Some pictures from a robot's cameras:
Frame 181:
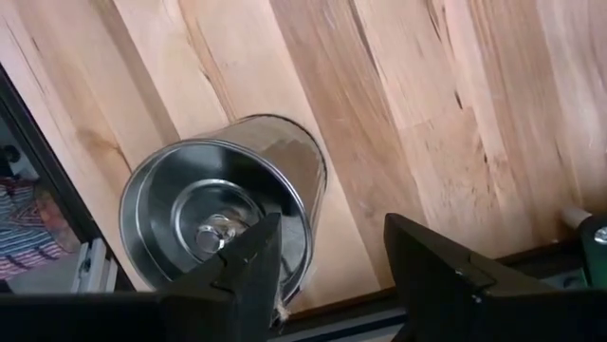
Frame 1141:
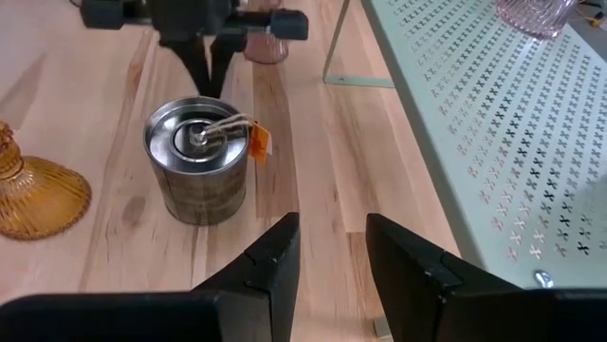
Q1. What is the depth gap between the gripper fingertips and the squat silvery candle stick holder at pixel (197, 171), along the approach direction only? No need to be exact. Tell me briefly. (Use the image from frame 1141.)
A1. About 105 mm, forward only.

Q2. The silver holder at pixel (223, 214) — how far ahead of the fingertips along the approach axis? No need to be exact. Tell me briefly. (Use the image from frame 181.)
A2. 8 mm from the fingertips.

